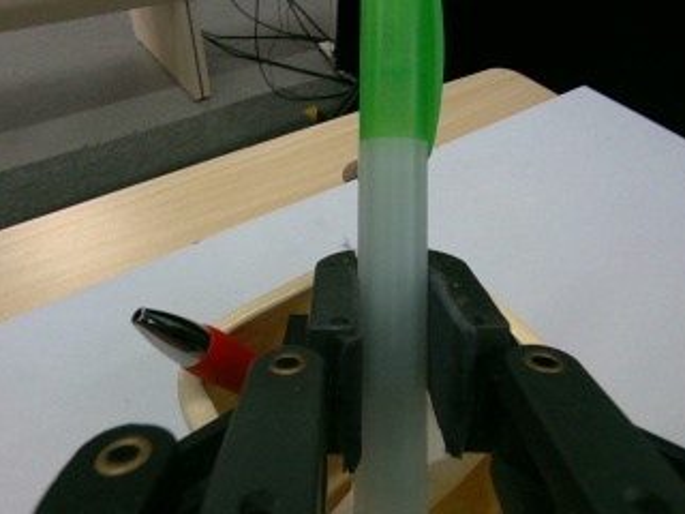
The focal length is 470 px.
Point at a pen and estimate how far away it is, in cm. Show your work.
Pixel: (215, 358)
Opposite edges: (180, 365), (201, 323)
Size in pixels = √((201 − 180)² + (365 − 323)²) = 47 px
Physical size ≈ 1.1 cm
Distance from the camera = focal length × physical size / size in pixels = 470 × 1.1 / 47 = 11.0 cm
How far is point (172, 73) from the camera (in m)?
1.817
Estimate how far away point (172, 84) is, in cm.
180.2
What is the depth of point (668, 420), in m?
0.230
